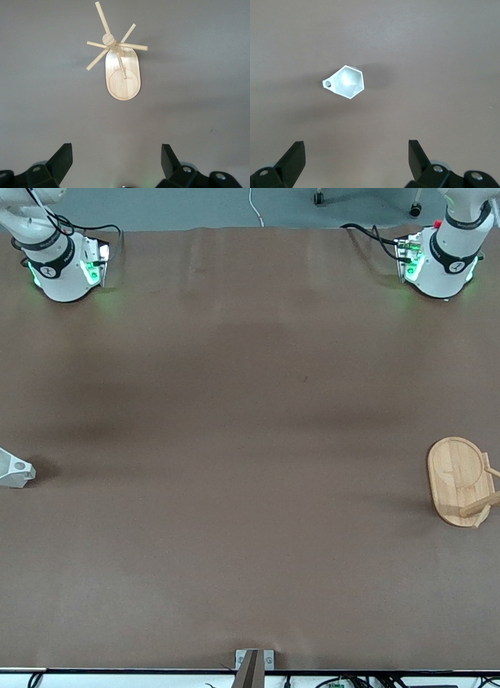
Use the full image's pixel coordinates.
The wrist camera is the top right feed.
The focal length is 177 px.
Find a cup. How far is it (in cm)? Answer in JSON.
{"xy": [344, 82], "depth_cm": 52.5}
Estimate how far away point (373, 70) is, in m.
0.534
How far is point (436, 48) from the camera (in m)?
0.524
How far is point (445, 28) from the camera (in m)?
0.515
